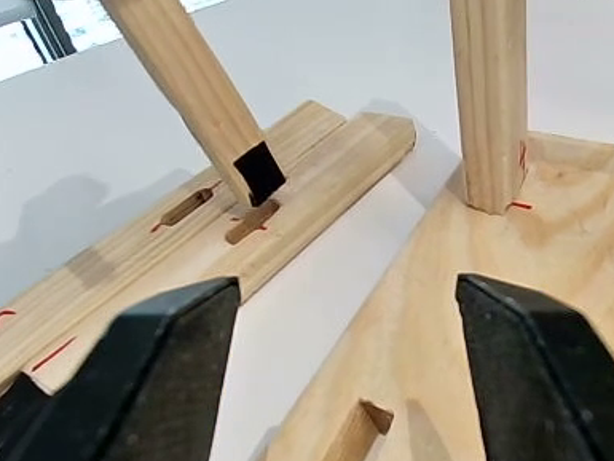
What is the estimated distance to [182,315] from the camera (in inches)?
3.06

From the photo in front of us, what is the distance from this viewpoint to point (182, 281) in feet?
0.726

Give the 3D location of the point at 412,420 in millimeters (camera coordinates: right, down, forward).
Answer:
(32, 57, 141)

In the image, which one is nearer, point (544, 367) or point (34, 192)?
point (544, 367)

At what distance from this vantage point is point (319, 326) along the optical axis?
0.207m

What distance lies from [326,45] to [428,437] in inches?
14.28

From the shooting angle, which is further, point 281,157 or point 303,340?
point 281,157

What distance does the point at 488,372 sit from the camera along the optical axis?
0.276ft

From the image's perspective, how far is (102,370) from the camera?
65 millimetres

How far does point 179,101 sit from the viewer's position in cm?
19.6

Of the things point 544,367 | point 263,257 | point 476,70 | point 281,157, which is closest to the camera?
point 544,367

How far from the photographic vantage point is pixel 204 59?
0.640 feet

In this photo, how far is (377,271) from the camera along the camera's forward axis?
0.734ft

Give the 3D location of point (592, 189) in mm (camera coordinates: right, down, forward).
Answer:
(123, -18, 202)

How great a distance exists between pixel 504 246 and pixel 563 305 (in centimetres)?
12.0

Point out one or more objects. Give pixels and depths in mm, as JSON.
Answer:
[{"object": "short crossbar", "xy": [181, 55], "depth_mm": 190}]

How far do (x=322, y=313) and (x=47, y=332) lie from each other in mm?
118

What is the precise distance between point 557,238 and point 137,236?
19.3 centimetres
